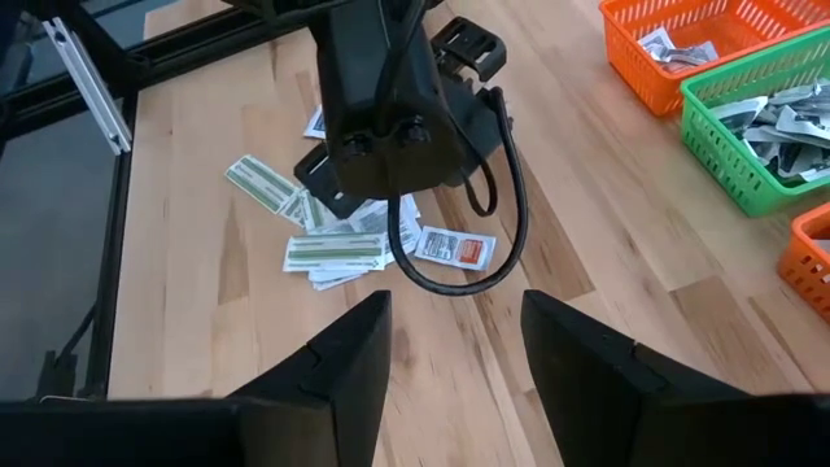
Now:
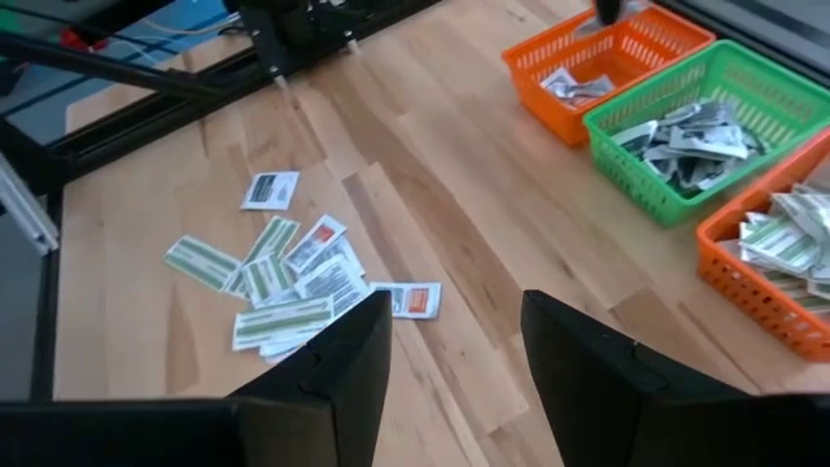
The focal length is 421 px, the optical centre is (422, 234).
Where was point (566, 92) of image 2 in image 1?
[662, 56]
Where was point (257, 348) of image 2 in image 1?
[306, 272]
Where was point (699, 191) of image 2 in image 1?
[802, 181]
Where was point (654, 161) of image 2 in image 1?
[752, 143]
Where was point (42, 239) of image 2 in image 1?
[116, 139]
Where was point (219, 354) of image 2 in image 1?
[270, 273]
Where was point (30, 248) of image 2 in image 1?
[107, 146]
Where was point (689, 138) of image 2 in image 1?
[802, 121]
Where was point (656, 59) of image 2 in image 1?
[777, 28]
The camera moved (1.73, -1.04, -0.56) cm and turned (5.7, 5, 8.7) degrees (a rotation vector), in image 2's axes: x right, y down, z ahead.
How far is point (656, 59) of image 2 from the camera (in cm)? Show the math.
Same point in image 1: (777, 28)
Lens distortion: small
Without the rotation = (777, 28) rotated by (-5.7, -5, -8.7) degrees = (677, 46)
Parallax in x = 677 - 656 = 21 px
Pixels from centre = 677 - 422 = 255 px
Depth = (focal length · move right - pixels from centre · move ahead) / parallax = (421 · 1.73 - 255 · (-0.56)) / 21 = (728.33 - (-142.8)) / 21 = 871.13 / 21 = 41.5 cm
